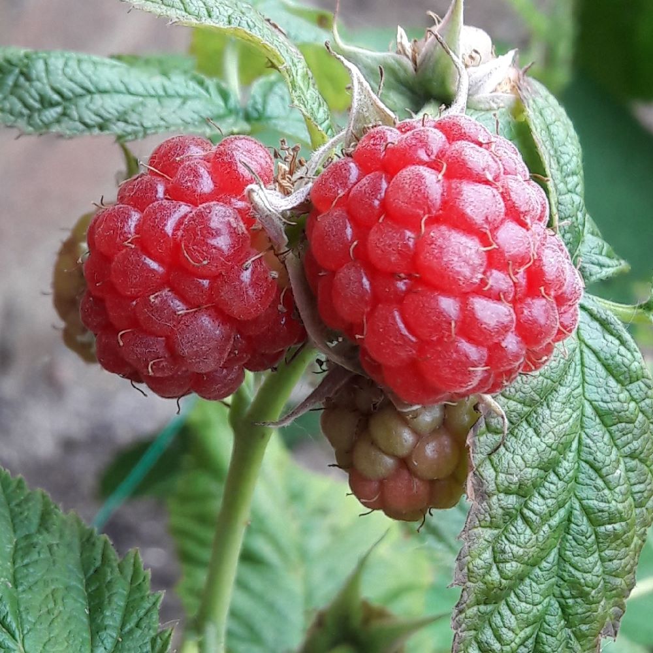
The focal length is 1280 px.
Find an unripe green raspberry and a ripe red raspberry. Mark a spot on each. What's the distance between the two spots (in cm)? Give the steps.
Unripe green raspberry: at (399, 450), depth ≈ 10.2 cm
Ripe red raspberry: at (440, 260), depth ≈ 9.0 cm
Gap across the image ≈ 1.5 cm
Depth gap = 10.2 - 9.0 = 1.2 cm
Total distance = sqrt(gap across the image^2 + depth gap^2) = sqrt(1.5^2 + 1.2^2) = 1.9 cm
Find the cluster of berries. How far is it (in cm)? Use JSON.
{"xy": [367, 271], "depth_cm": 9.2}
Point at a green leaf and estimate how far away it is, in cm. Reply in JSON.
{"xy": [567, 183], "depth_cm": 11.5}
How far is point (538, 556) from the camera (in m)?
0.11
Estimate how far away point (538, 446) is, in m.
0.11
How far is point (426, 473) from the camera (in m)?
0.10
